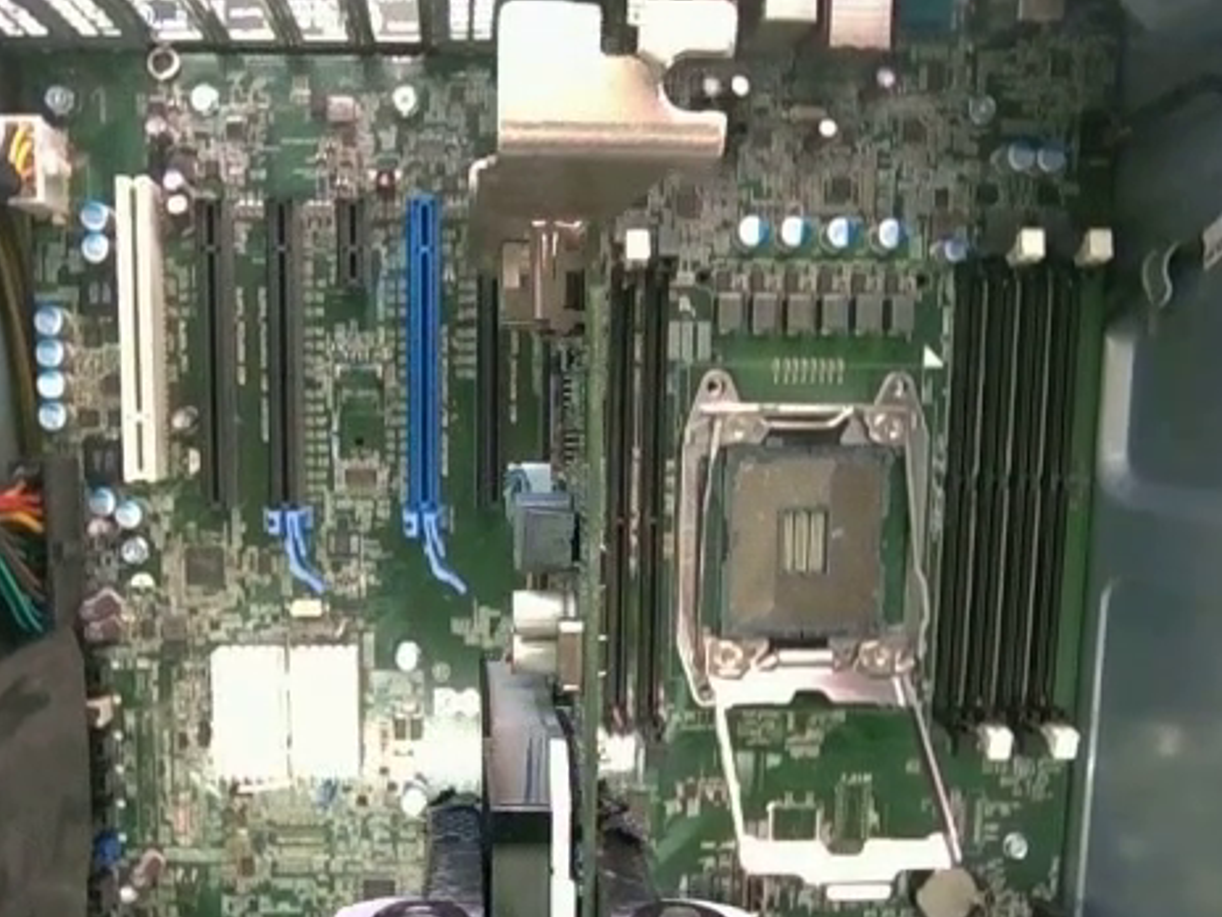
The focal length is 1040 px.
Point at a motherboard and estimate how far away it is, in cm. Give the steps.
Pixel: (751, 491)
Edges: (80, 455), (1088, 476)
Apparent size = sqrt((1088 - 80)^2 + (476 - 455)^2) = 1008 px
Physical size ≈ 30.6 cm
Depth = focal length * physical size / apparent size = 1040 * 30.6 / 1008 = 31.6 cm
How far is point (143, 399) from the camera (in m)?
0.29
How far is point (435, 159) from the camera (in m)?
0.30
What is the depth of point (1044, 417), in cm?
31.4
